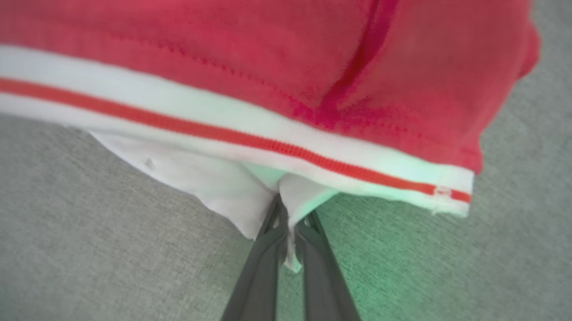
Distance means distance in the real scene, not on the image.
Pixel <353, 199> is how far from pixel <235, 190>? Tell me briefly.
Close to 5.4 cm.
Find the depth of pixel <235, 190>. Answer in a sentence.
That's 9.2 cm.
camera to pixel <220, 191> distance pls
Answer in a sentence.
Pixel <220, 191> sits about 9.2 cm away.
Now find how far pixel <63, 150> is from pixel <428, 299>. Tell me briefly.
~18.9 cm
